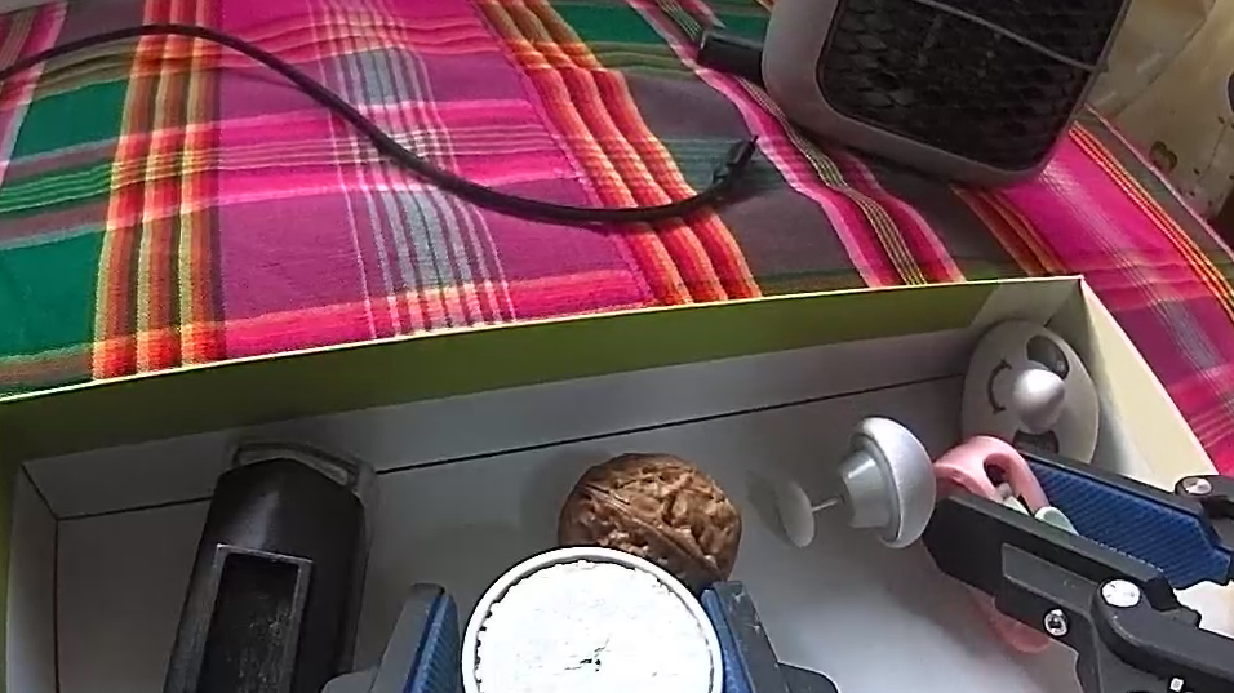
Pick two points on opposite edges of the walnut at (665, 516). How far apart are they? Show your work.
Real span: about 2.8 cm
Edge pixels: (574, 486), (738, 541)
Apparent span = sqrt((738 - 574)^2 + (541 - 486)^2) = 173 px
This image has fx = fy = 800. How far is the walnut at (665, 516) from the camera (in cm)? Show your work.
Depth = focal length * real span / apparent span = 800 * 2.8 / 173 = 12.9 cm
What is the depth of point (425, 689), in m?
0.096
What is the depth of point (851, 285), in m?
0.208
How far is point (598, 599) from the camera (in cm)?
10.5
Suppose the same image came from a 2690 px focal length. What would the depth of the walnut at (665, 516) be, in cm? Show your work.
Depth = focal length * real span / apparent span = 2690 * 2.8 / 173 = 43.5 cm
